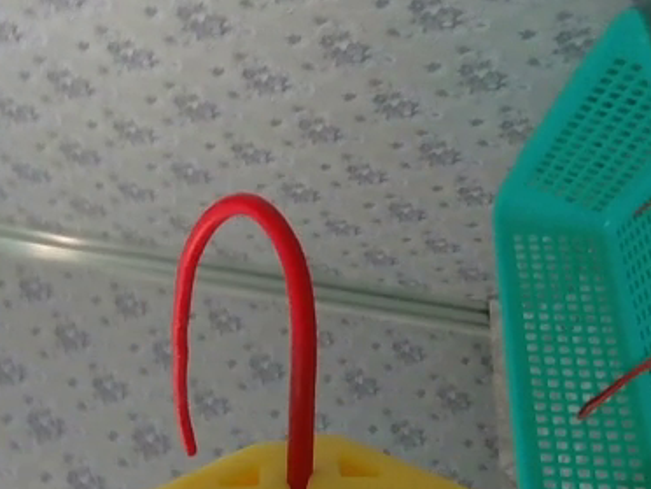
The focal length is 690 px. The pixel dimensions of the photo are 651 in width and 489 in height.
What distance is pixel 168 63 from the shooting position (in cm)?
64.2

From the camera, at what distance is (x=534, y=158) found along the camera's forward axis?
644 millimetres

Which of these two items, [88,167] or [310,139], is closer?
[310,139]

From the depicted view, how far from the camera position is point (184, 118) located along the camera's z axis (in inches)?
27.87

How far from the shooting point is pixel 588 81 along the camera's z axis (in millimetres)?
561

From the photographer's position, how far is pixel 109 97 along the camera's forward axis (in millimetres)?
686

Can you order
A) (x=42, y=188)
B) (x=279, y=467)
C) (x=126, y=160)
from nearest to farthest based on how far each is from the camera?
(x=279, y=467), (x=126, y=160), (x=42, y=188)

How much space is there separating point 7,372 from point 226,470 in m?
0.866

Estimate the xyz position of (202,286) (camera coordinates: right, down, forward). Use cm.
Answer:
(-17.3, 5.8, 95.3)

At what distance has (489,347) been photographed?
100.0 cm

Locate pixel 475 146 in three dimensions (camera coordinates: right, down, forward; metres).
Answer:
(0.154, -0.102, 0.714)

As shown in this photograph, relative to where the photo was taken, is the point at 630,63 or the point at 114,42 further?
the point at 114,42

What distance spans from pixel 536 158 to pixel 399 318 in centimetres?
40.1

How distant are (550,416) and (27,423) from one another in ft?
1.974

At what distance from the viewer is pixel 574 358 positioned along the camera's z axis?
609mm

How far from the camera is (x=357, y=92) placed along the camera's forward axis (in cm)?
65.8

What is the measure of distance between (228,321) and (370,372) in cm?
20.5

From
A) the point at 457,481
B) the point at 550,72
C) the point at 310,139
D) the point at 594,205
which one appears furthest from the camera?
the point at 457,481

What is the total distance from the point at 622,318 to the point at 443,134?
0.241 m

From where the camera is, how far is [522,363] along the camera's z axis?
1.983 feet

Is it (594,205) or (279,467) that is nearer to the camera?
(279,467)

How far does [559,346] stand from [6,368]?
2.139 feet

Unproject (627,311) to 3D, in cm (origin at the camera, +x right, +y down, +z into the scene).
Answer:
(26.8, 5.9, 62.6)
